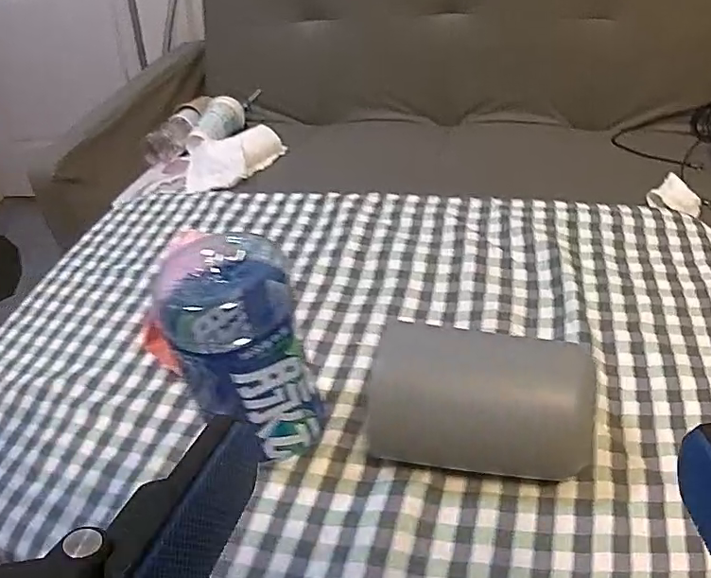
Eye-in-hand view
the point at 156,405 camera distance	35.2 cm
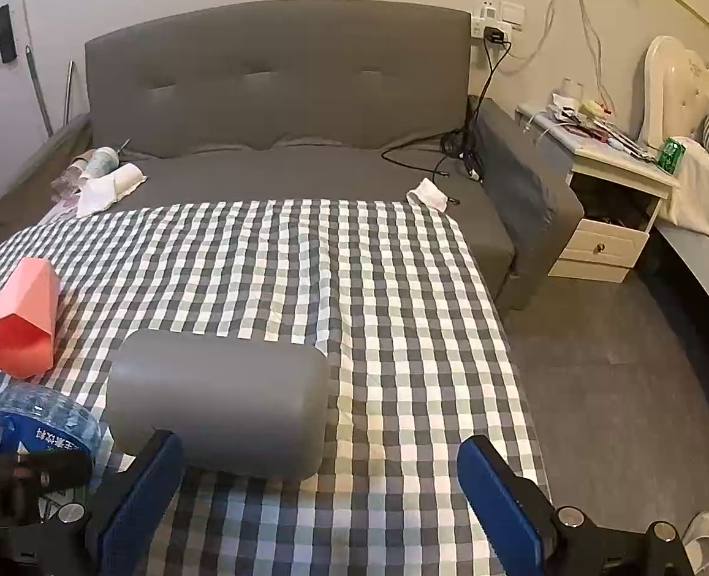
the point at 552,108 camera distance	97.1 cm
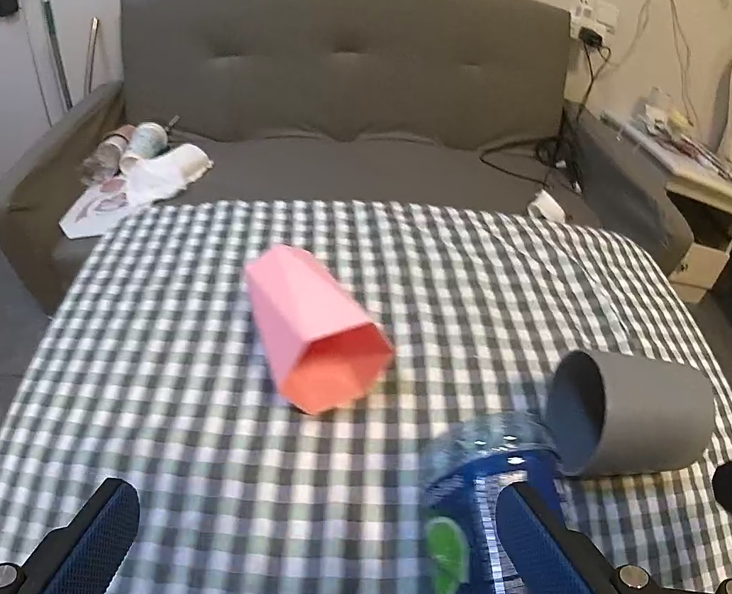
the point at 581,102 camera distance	106.9 cm
